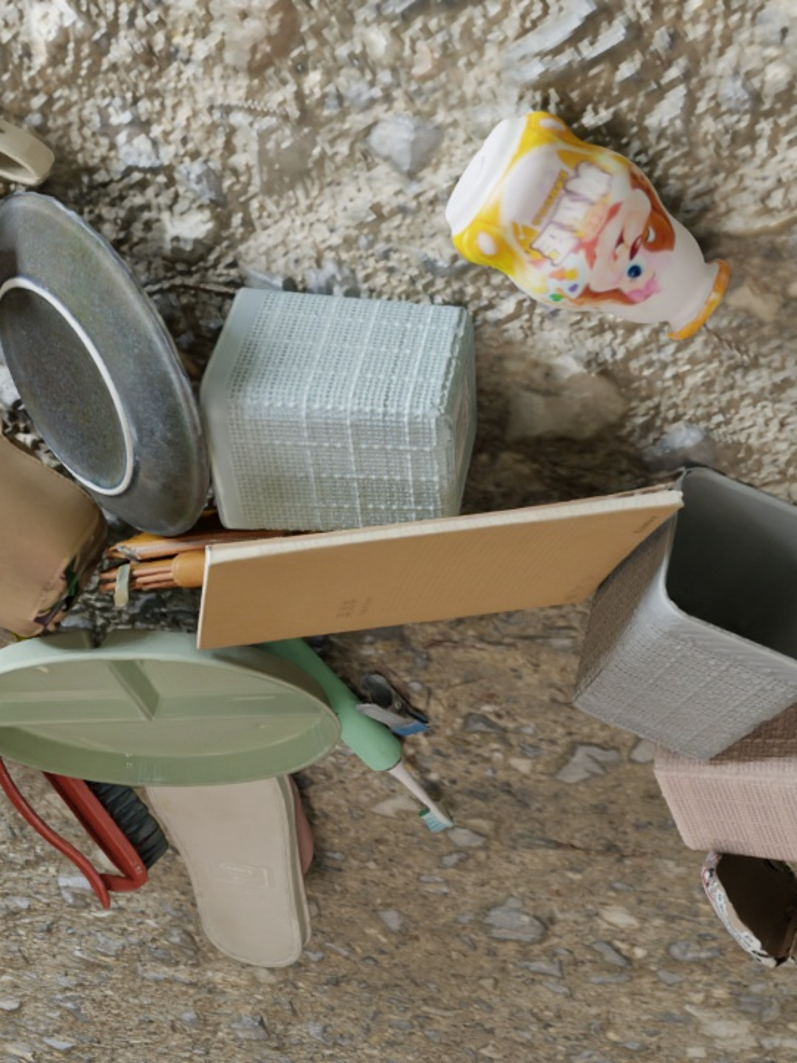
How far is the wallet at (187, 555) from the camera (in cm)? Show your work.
Opposite edges: (97, 588), (305, 533)
Real span parallel to the image plane ≈ 11.2 cm
Span in the image = sqrt((305 - 97)^2 + (588 - 533)^2) = 215 px
Focal length ≈ 1350 px
Depth = focal length * real span / span in the image = 1350 * 11.2 / 215 = 70.3 cm
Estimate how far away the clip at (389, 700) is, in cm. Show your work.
Opposite edges: (363, 675), (422, 732)
Real span parallel to the image plane ≈ 5.2 cm
Span in the image = sqrt((422 - 363)^2 + (732 - 675)^2) = 82 px
Depth = focal length * real span / span in the image = 1350 * 5.2 / 82 = 85.6 cm
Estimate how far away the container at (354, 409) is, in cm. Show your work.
Opposite edges: (201, 409), (476, 409)
Real span parallel to the image plane ≈ 12.8 cm
Span in the image = 476 - 201 = 275 px
Depth = focal length * real span / span in the image = 1350 * 12.8 / 275 = 62.8 cm
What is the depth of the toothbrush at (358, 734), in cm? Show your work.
Opposite edges: (272, 642), (452, 825)
Real span parallel to the image plane ≈ 16.5 cm
Span in the image = sqrt((452 - 272)^2 + (825 - 642)^2) = 257 px
Depth = focal length * real span / span in the image = 1350 * 16.5 / 257 = 86.7 cm
